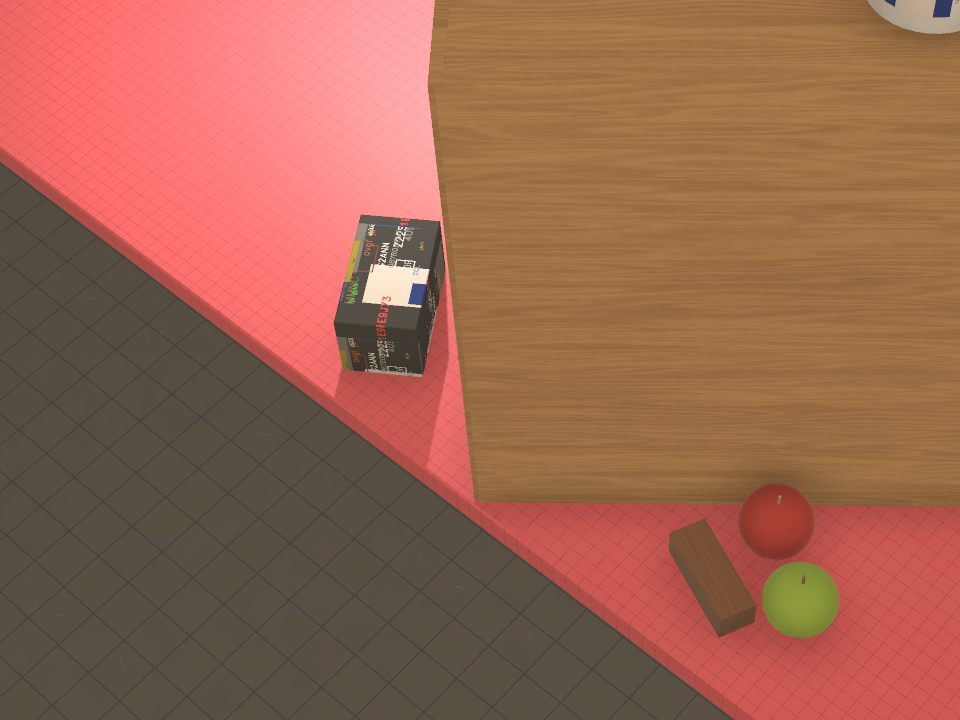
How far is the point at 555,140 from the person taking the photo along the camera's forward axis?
1228 mm

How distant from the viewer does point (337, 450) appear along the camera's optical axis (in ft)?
8.22

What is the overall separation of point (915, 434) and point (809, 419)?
0.09 m

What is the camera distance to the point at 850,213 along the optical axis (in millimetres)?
1273

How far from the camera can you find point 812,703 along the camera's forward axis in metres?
1.48

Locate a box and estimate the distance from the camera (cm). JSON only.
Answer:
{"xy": [390, 295], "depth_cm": 164.6}

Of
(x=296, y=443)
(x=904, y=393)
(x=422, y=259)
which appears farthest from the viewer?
(x=296, y=443)

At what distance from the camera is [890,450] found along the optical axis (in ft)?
4.94

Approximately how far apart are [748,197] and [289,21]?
2.709ft

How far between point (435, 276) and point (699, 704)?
2.652 feet

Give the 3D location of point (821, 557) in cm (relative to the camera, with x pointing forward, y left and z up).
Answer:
(155.1, -28.2, -16.3)

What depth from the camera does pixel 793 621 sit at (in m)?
1.47

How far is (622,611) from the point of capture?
1.53m

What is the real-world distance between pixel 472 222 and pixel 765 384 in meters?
0.29

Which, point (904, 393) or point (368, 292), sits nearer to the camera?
point (904, 393)

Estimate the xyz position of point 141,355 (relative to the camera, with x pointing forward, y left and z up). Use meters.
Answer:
(2.619, 0.472, 0.006)

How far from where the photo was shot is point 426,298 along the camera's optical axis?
1.66 m

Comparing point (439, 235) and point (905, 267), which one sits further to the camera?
point (439, 235)
